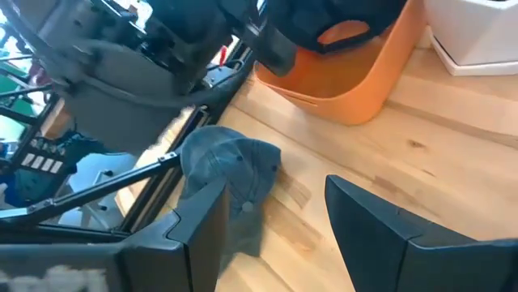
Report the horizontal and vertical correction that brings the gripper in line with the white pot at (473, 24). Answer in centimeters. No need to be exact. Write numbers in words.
Right: twenty-one centimetres, then up: eight centimetres.
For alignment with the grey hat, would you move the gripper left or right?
Left.
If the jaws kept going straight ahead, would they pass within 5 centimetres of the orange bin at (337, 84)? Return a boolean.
False
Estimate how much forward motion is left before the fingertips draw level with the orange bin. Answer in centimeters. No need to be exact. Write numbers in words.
Thirty-six centimetres.
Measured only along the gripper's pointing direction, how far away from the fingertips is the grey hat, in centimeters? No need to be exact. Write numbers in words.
Thirty-one centimetres.
